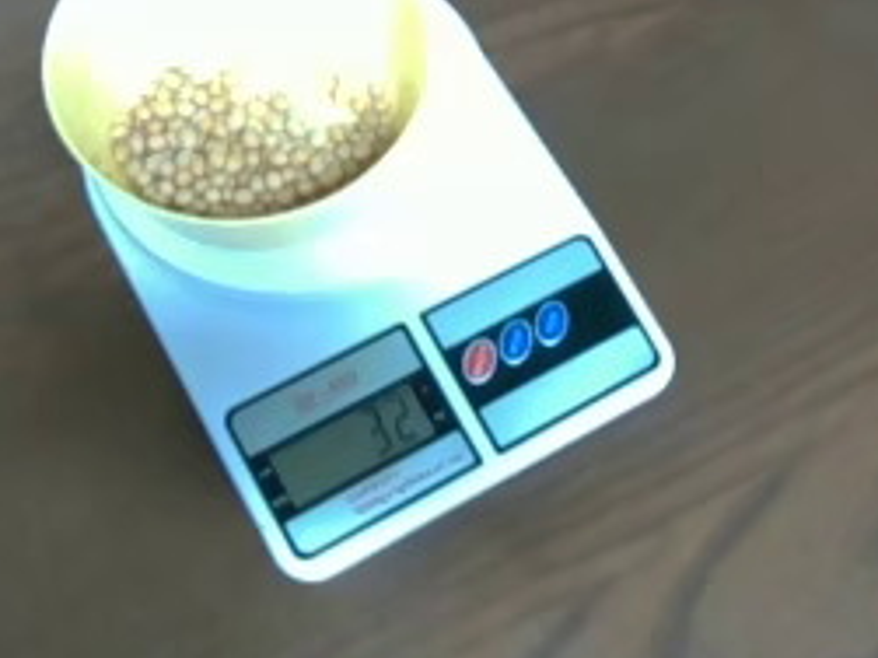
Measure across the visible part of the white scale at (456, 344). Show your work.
Actual size ≈ 15.0 cm
Edge pixels: (185, 389), (565, 179)
Size in the image = √((565 − 185)² + (389 − 179)²) = 434 px
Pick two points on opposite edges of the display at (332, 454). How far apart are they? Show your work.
Actual size ≈ 5.2 cm
Edge pixels: (280, 483), (422, 406)
Size in the image = √((422 − 280)² + (483 − 406)²) = 162 px
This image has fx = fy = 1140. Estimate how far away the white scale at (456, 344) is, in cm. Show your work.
Distance = focal length × actual size / size in the image = 1140 × 15.0 / 434 = 39.4 cm
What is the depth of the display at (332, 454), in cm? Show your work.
Distance = focal length × actual size / size in the image = 1140 × 5.2 / 162 = 36.6 cm
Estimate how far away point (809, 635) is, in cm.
38.2
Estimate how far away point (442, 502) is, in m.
0.372
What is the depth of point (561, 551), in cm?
38.4
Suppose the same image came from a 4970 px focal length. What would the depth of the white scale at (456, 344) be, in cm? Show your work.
Distance = focal length × actual size / size in the image = 4970 × 15.0 / 434 = 171.8 cm
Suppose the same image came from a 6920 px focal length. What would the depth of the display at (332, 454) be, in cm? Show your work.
Distance = focal length × actual size / size in the image = 6920 × 5.2 / 162 = 222.1 cm
